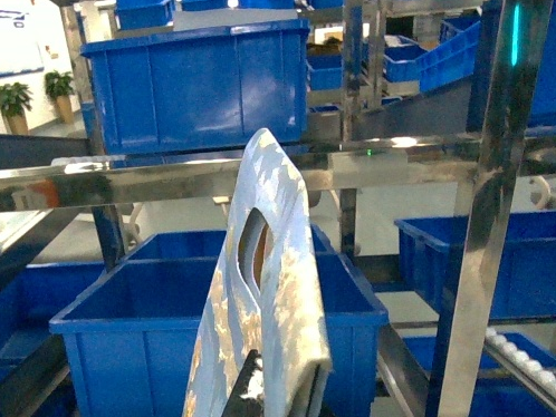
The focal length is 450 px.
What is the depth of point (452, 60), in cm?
83.5
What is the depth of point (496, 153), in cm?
39.7
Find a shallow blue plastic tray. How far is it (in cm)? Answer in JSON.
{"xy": [130, 377], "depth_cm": 64.7}
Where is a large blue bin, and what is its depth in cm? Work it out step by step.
Position in the image: (199, 88)
Edge pixels: (98, 97), (303, 79)
Apparent size = sqrt((303 - 98)^2 + (97 - 79)^2) = 206 px
True size: about 31.9 cm
Distance from the camera = focal length * true size / apparent size = 450 * 31.9 / 206 = 69.7 cm
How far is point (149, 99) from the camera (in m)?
0.695
